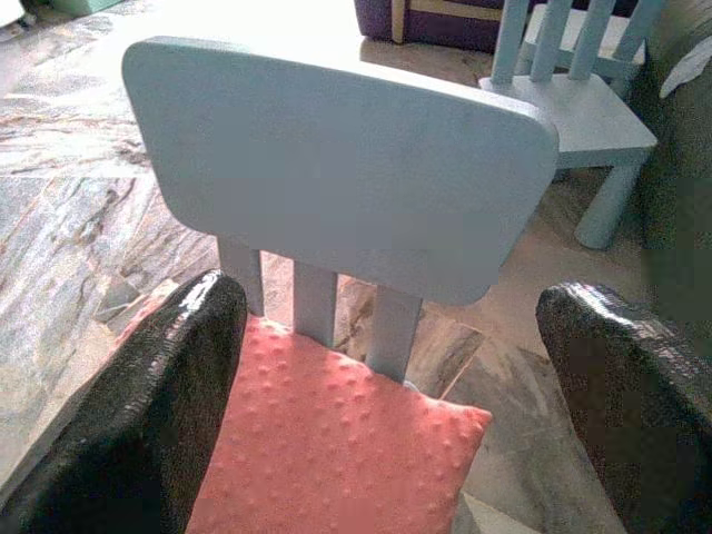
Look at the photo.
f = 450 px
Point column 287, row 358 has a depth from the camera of 466 millimeters.
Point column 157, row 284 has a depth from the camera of 1011 millimeters.
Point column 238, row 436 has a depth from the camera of 410 millimeters.
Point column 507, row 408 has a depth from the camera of 828 millimeters.
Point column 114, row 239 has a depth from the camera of 1100 millimeters.
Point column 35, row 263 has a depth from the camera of 1058 millimeters.
